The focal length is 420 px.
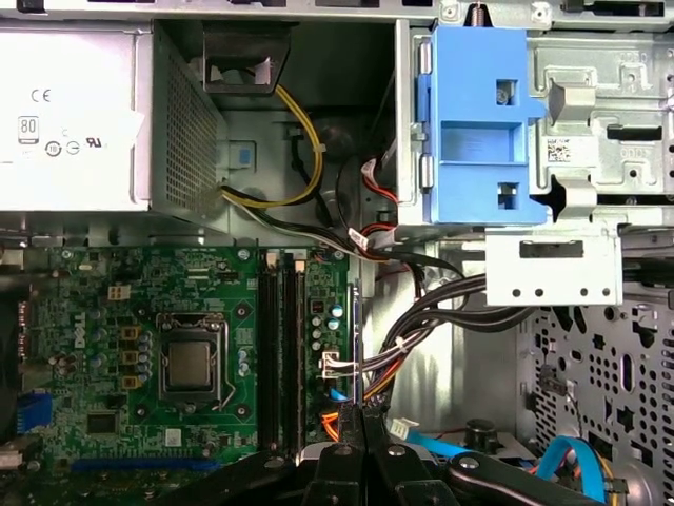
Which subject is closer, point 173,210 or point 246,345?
point 173,210

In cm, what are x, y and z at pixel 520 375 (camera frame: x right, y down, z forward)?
(15.2, 9.6, 34.2)

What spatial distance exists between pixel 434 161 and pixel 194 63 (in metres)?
0.146

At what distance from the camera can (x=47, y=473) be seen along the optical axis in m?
0.299

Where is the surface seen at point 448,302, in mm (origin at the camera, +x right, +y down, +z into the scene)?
(70, 27, 259)

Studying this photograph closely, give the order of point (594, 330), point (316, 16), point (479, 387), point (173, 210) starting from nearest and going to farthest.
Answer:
1. point (316, 16)
2. point (173, 210)
3. point (594, 330)
4. point (479, 387)

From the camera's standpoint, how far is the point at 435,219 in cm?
17.1

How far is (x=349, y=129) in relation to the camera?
331mm

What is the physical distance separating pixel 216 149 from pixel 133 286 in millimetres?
122

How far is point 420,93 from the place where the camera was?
17.7 cm

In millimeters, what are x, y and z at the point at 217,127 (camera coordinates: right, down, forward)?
(-83, -93, 294)

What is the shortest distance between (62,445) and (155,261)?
0.153 m

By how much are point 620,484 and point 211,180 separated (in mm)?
295

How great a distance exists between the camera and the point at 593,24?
18.0cm

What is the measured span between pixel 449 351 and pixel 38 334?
31.9 cm

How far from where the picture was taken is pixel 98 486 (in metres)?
0.275

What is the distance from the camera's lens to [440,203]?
0.168 m

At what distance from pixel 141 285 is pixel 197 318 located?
1.97 inches

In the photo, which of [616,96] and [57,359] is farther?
[57,359]

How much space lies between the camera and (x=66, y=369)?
12.02 inches

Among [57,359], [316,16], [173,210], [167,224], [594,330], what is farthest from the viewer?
[57,359]

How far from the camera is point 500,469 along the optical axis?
106mm

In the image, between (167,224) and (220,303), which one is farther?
(220,303)
